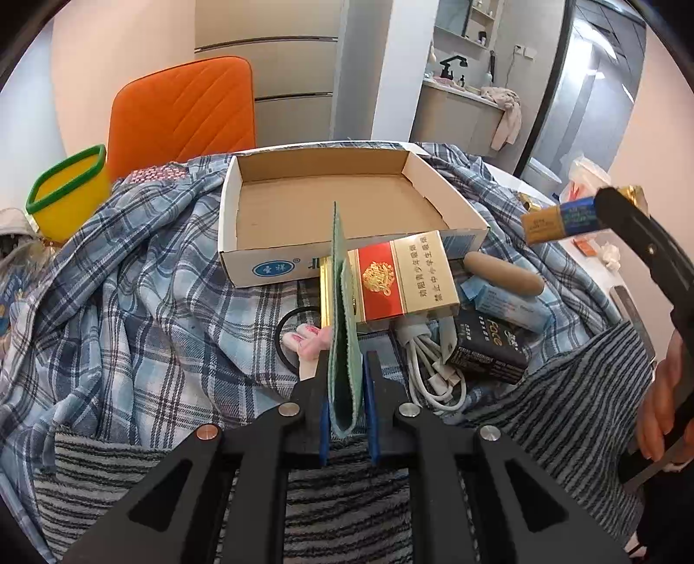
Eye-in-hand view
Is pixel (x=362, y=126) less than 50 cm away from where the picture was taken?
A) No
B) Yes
A) No
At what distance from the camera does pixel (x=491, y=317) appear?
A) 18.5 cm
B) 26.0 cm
A) 18.5 cm
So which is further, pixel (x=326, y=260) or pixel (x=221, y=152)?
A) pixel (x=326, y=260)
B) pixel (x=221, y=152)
B) pixel (x=221, y=152)
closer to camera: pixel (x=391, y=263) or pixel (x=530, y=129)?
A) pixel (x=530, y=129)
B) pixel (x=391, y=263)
B) pixel (x=391, y=263)
